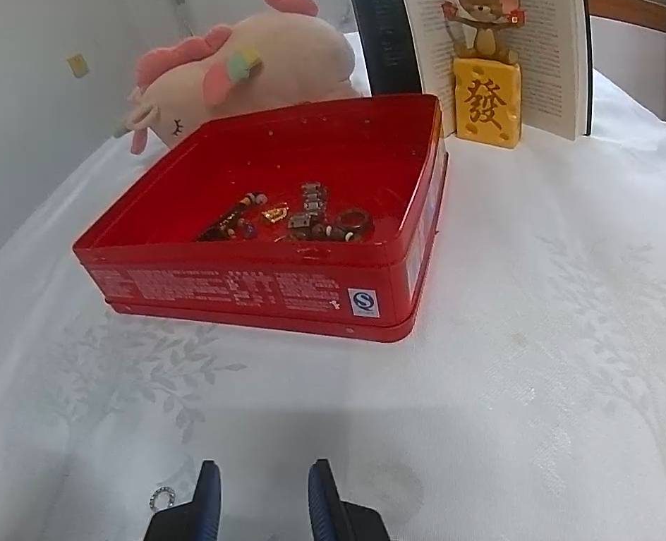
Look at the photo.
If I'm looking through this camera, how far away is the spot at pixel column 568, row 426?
Estimated at 18.0 cm.
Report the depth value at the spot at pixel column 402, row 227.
The depth is 20.6 cm.
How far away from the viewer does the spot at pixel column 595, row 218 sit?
Somewhere near 29.9 cm.
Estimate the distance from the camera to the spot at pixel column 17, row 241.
The spot at pixel column 17, row 241 sits about 54.0 cm away.
